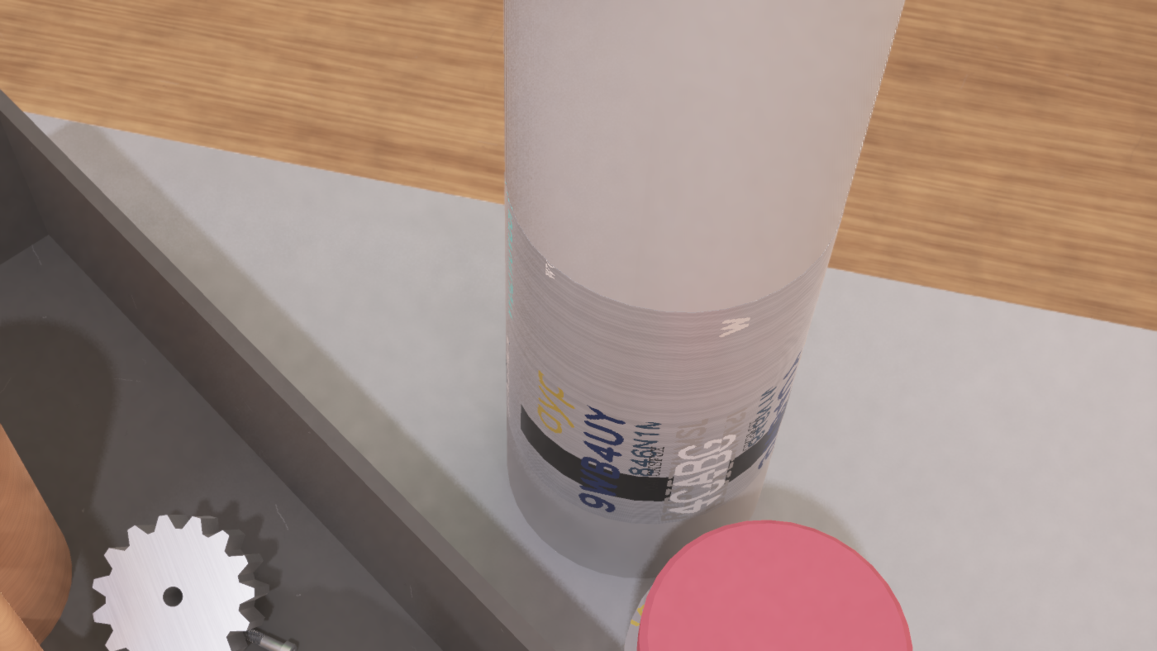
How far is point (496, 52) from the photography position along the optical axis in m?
1.784

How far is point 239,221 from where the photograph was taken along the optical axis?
22.44 inches

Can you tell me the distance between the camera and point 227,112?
1718 millimetres

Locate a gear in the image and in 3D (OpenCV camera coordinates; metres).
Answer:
[173, 570], at (-0.121, 0.073, 0.452)

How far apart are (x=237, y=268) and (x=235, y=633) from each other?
152 millimetres

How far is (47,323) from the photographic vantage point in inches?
21.19

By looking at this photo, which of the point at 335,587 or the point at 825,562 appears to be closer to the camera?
the point at 825,562

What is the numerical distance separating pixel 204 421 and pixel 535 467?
0.126 m

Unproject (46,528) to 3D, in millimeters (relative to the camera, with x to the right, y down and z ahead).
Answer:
(-162, 62, 460)

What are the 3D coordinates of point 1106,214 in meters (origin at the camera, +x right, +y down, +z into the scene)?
(0.586, -0.123, 1.681)

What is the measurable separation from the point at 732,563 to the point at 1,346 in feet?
0.934

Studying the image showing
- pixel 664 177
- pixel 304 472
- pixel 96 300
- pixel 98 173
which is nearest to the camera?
pixel 664 177

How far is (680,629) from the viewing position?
1.260ft

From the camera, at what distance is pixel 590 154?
328 mm

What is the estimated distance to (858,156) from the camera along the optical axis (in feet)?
1.179

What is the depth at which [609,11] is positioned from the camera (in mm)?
300

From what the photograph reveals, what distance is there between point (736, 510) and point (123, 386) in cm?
21.6
